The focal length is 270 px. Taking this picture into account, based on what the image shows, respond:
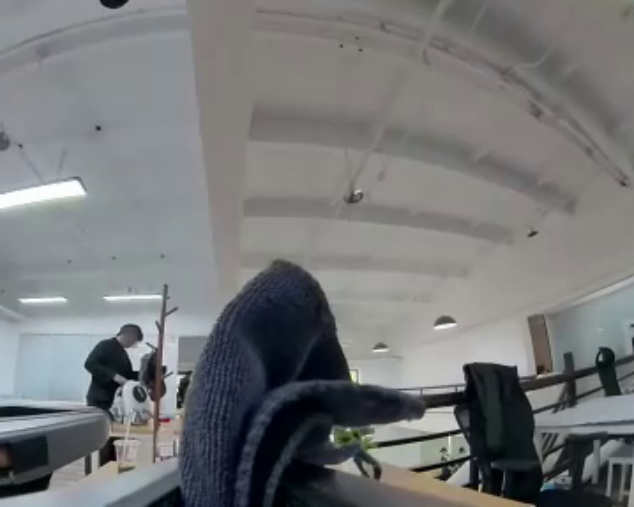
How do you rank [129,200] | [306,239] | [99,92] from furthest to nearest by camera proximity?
[306,239] → [129,200] → [99,92]

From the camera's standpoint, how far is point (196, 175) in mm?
3351

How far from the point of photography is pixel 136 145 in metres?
2.683

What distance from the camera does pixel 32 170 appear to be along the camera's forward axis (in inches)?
88.50

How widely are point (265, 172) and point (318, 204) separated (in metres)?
1.062

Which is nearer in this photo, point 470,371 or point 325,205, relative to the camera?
point 470,371

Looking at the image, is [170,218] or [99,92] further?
[170,218]

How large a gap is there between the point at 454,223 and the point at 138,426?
18.596 ft

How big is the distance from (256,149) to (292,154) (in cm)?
43.2

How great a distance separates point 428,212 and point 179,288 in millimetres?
5205

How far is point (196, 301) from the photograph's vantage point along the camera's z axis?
557.6cm

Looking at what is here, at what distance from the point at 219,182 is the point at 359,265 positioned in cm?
457.1

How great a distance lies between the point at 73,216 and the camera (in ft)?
10.221

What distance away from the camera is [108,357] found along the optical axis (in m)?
1.916

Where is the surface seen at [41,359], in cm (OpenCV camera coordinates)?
(-623.9, 210.6, 368.7)

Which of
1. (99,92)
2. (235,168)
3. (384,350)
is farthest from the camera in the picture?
(384,350)

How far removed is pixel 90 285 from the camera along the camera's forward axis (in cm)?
471.9

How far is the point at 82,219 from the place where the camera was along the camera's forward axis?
324.6 centimetres

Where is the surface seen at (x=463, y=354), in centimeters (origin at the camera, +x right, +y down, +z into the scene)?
(323.0, 193.0, 549.5)

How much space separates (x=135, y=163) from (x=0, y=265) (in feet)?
14.178

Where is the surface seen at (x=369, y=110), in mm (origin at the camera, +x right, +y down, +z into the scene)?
(597, -1488, 2897)

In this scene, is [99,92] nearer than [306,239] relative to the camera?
Yes

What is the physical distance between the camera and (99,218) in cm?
336.2
